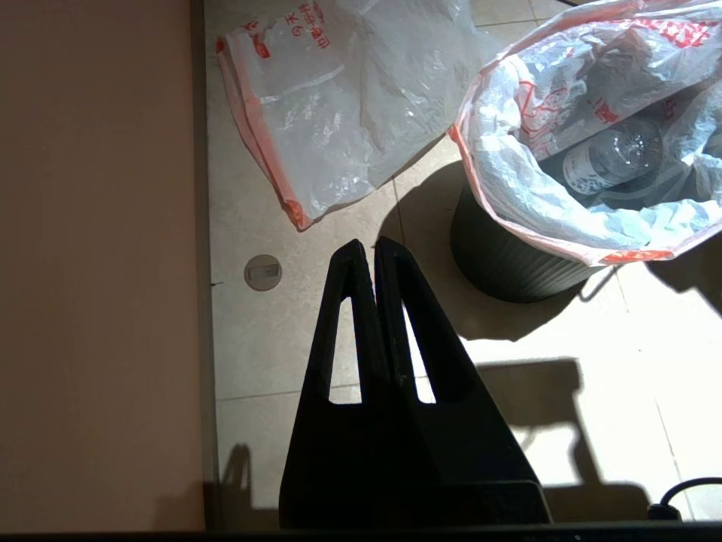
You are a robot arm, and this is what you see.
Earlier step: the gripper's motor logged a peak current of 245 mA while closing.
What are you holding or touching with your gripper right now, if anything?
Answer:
Nothing
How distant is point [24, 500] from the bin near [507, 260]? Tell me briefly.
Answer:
Point [24, 500] lies at a distance from the bin near [507, 260] of about 0.539 meters.
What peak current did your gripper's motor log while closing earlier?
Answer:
245 mA
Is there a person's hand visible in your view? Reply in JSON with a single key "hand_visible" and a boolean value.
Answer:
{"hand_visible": false}
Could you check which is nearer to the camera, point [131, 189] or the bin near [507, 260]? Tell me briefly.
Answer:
Looking at point [131, 189] and the bin near [507, 260], the camera sits closer to point [131, 189].
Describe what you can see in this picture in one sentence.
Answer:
A black two-fingered gripper points out over a sunlit tiled floor, with a dark bin lined with a plastic bag holding a clear bottle, and another red-and-white plastic bag lying flat beside it.
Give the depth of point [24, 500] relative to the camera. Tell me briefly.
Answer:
In this image, the depth of point [24, 500] is roughly 0.246 meters.
